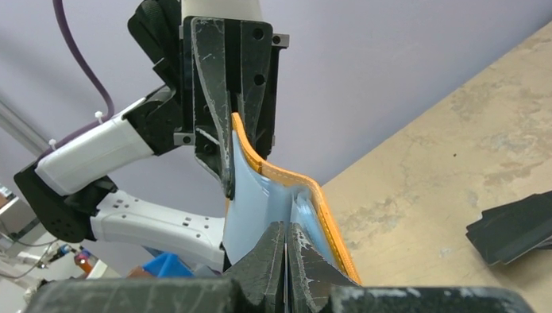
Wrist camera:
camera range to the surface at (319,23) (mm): 680
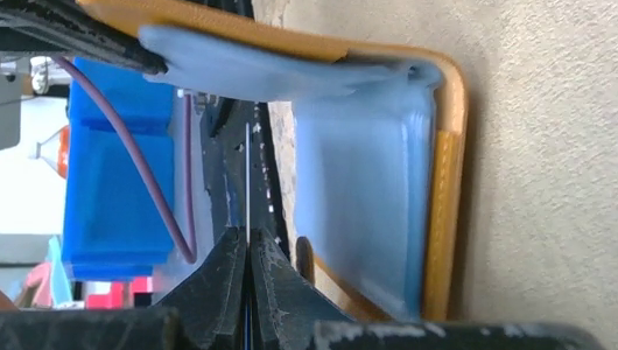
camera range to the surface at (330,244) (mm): 187
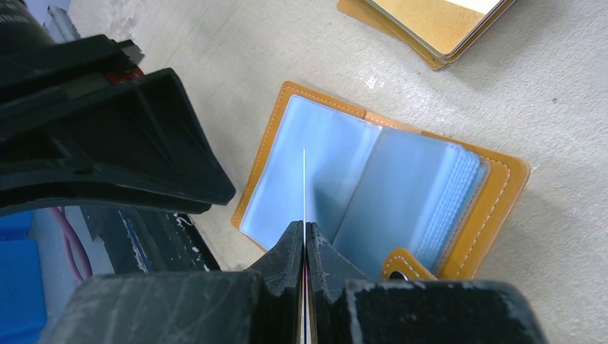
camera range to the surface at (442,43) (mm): 124
